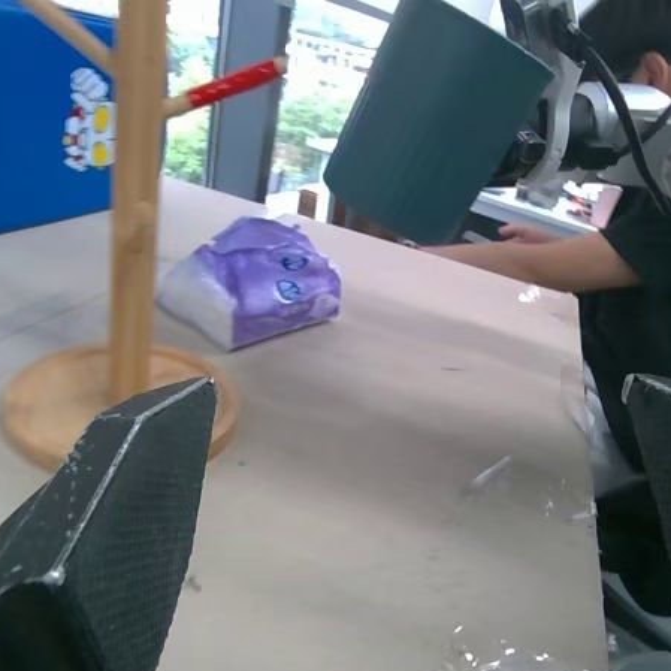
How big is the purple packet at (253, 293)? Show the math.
Actual span ~ 8.5 cm
Endpoints: (213, 238), (282, 334)
Span in the image = sqrt((282 - 213)**2 + (334 - 238)**2) = 118 px
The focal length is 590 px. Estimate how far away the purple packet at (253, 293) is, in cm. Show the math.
Distance from the camera = focal length * actual span / span in the image = 590 * 8.5 / 118 = 42.5 cm
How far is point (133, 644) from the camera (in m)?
0.07
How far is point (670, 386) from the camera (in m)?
0.09
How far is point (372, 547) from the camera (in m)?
0.28
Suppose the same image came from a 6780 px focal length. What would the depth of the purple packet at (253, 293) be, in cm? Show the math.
Distance from the camera = focal length * actual span / span in the image = 6780 * 8.5 / 118 = 488.4 cm
